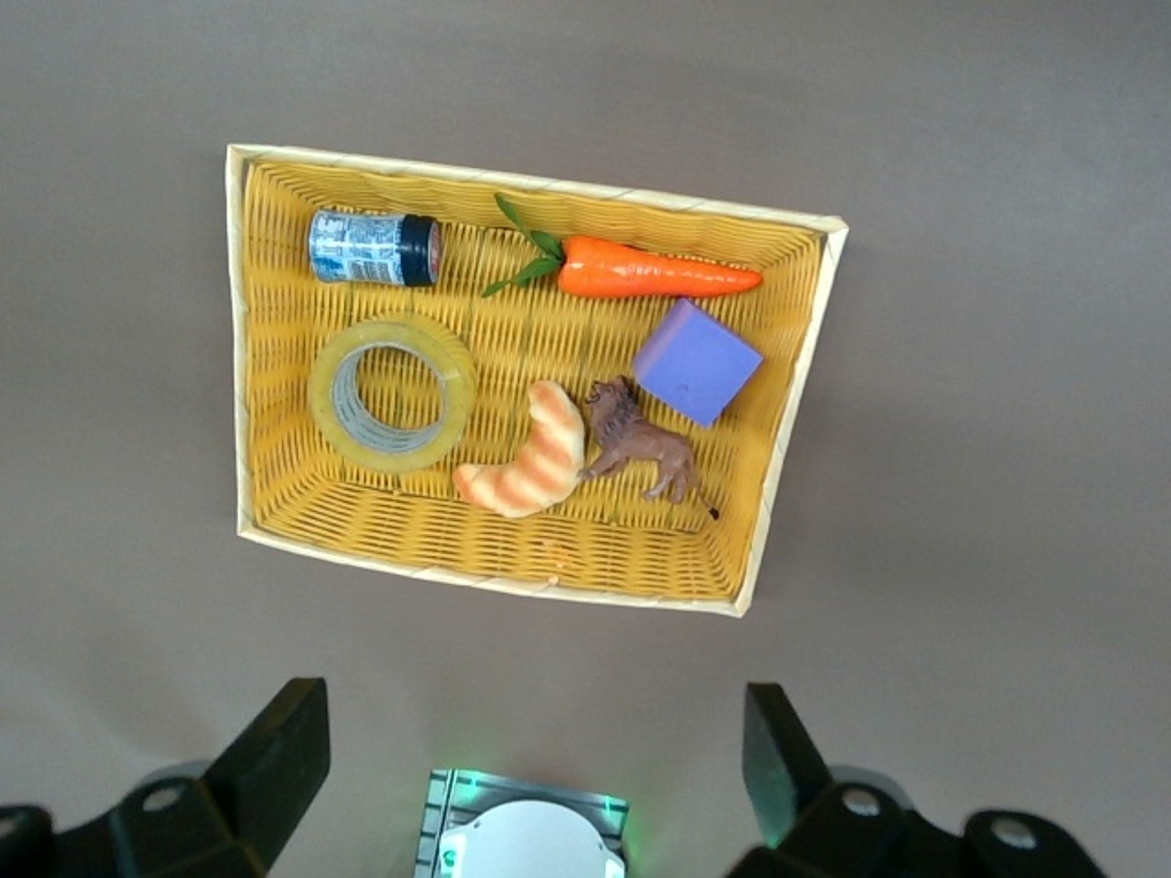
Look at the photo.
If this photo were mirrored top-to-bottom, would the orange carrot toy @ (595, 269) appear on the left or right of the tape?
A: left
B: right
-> B
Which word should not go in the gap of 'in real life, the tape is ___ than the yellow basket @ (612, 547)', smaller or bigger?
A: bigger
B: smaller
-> A
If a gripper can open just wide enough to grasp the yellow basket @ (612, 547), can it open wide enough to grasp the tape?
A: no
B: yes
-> B
